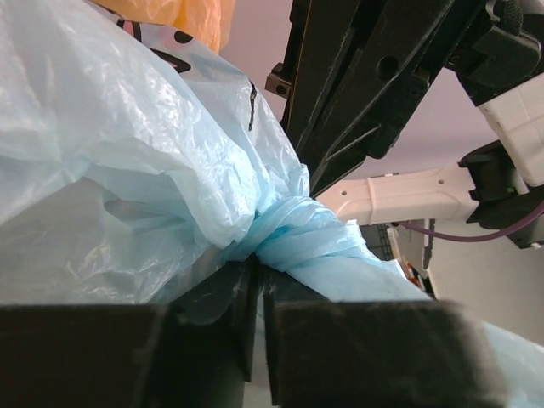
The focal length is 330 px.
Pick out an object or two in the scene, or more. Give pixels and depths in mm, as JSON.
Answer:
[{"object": "knot", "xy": [298, 233], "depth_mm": 100}, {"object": "handle strip", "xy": [374, 280], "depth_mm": 84}]

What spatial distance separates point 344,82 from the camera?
12.7cm

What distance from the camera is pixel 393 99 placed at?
15.5 centimetres

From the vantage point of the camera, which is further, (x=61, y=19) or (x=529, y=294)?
(x=529, y=294)

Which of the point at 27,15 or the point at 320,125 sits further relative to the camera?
the point at 320,125

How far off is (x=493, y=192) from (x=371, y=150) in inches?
11.54

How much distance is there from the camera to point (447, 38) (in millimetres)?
146

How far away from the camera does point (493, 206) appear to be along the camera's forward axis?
1.264 feet

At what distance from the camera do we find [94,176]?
0.086m

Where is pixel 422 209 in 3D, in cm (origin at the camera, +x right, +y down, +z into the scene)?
(18.3, 0.1, 40.8)

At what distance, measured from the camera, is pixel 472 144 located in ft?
2.530

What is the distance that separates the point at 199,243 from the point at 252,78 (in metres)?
0.605

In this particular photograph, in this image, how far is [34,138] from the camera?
0.213ft

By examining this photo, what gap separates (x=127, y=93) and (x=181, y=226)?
44 mm

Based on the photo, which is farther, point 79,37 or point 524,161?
point 524,161

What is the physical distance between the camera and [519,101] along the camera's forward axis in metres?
0.250

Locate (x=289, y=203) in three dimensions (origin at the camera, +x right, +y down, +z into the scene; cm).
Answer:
(0.5, -0.2, 10.1)

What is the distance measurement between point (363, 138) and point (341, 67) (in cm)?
4.0
